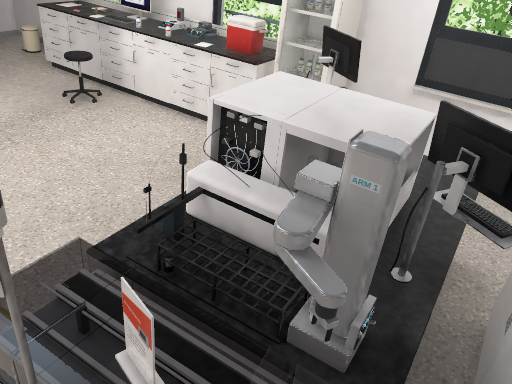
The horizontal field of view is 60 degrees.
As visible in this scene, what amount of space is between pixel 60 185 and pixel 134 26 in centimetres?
258.8

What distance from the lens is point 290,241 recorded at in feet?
4.013

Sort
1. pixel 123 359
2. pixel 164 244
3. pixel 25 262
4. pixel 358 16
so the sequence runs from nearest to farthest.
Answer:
pixel 123 359
pixel 164 244
pixel 25 262
pixel 358 16

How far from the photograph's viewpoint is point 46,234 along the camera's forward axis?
3.238 m

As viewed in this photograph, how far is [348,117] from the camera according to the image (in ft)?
7.273

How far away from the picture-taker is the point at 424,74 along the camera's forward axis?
4.511 meters

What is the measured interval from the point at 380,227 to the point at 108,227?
2.571 m

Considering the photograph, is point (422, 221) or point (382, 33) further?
point (382, 33)

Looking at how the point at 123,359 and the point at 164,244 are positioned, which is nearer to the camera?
the point at 123,359

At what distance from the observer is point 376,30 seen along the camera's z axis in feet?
15.005

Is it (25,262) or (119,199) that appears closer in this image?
(25,262)

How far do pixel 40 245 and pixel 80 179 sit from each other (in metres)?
0.948

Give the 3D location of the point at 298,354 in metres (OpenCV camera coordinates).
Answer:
(0.157, 0.599, 1.620)

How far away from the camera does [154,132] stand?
4945 mm

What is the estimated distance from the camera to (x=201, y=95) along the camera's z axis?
514.7 centimetres

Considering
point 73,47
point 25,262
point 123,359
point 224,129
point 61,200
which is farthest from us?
point 73,47

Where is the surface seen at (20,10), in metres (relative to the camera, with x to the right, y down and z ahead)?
(-4.062, -3.131, 7.585)

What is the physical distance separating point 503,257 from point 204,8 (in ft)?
14.435

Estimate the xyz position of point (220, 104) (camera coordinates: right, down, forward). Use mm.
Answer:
(-181, -445, 2238)

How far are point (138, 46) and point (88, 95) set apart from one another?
883 mm

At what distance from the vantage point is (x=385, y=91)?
4772 millimetres

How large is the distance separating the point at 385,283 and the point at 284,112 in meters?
0.946

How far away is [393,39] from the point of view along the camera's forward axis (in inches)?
177.91
